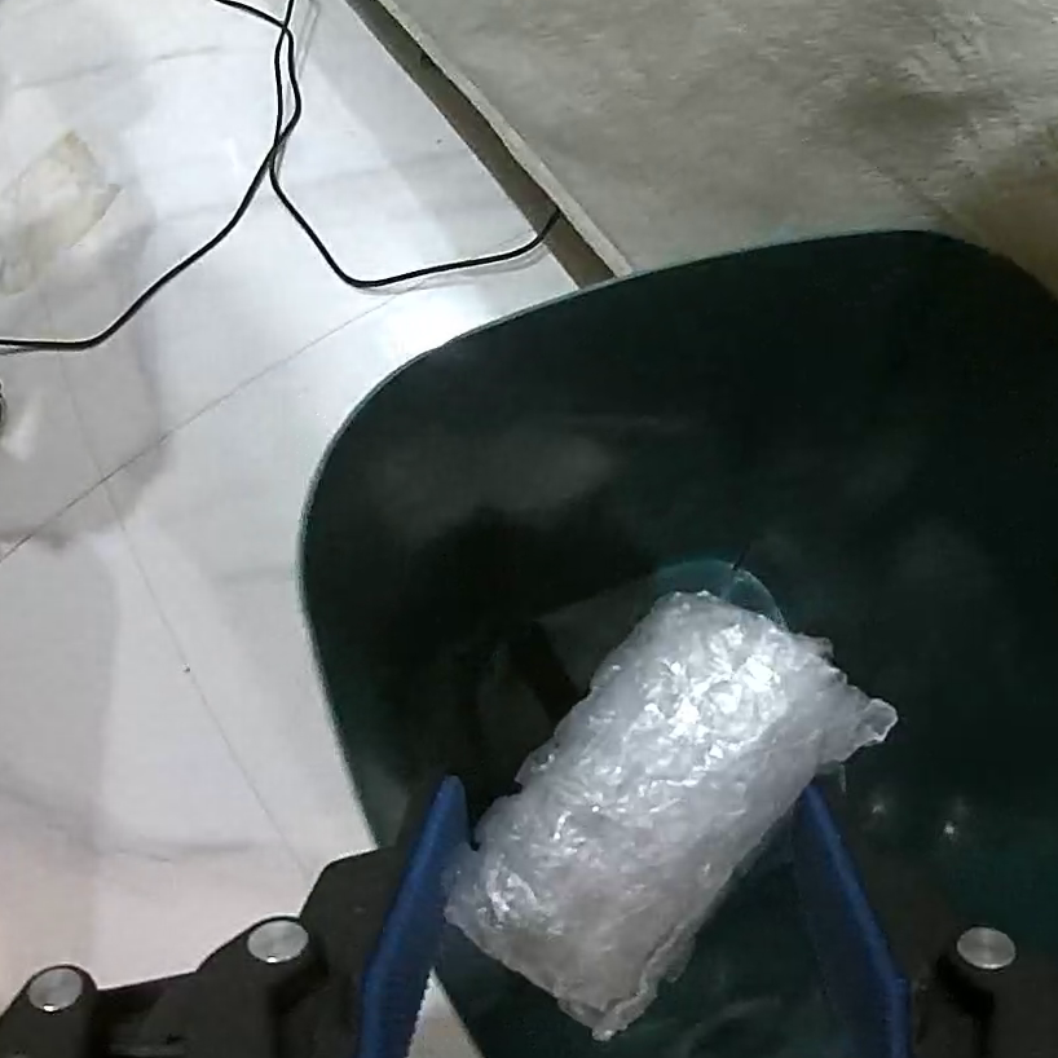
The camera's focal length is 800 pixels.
If you stood opposite the camera facing the lens, which side is the teal bin at pixel (1023, 445) on, right or left?

left

If you faced the camera, which of your ears, left or right, would be farther from the teal bin at pixel (1023, 445)?

right

